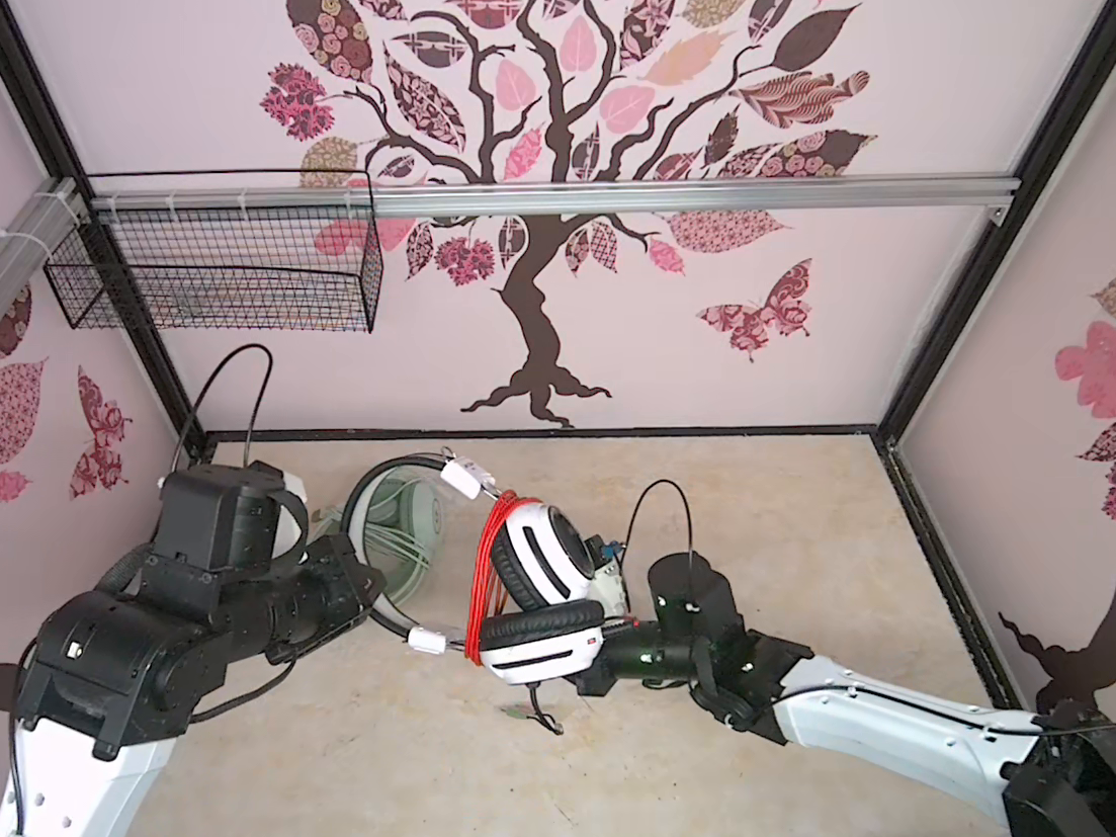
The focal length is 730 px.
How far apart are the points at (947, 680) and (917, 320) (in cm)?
55.2
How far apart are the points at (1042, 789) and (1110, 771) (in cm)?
5.6
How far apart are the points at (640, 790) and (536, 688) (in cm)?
22.0
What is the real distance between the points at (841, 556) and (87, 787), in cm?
100.2
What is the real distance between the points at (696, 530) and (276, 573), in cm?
74.6
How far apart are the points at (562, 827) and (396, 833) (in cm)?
19.1
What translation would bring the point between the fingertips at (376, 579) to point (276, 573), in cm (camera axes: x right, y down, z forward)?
-4.6, -1.8, -12.6
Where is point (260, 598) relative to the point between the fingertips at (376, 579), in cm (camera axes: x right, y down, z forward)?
-4.6, -0.4, -15.9
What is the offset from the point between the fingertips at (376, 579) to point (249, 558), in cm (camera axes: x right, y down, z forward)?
-4.2, -3.3, -19.1
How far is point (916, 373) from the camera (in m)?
1.161
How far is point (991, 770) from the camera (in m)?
0.462
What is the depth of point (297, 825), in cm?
85.4
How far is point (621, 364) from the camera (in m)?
1.192
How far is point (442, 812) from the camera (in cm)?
86.0
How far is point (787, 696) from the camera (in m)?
0.586
